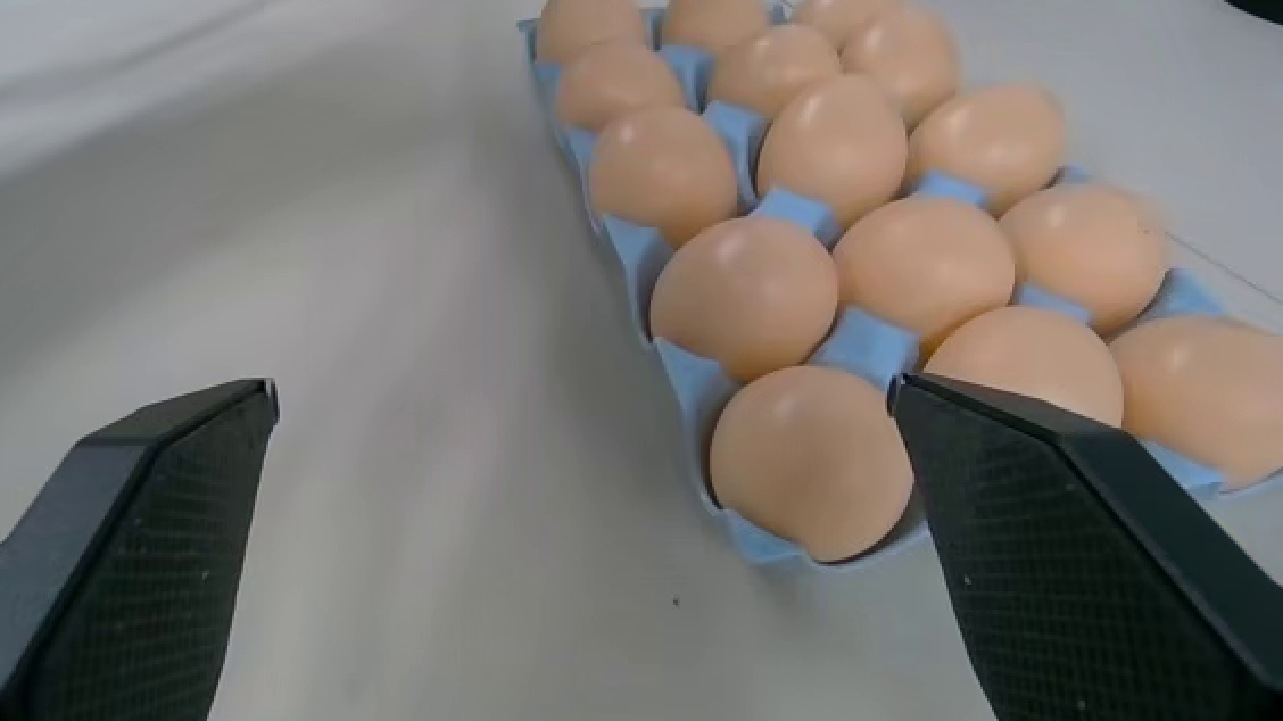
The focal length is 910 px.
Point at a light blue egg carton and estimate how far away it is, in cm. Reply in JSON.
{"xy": [861, 346], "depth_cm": 22.2}
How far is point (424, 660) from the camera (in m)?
0.19
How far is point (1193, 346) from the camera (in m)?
0.21
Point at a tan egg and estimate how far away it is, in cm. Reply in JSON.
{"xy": [810, 462], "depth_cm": 19.0}
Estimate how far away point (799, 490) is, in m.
0.19
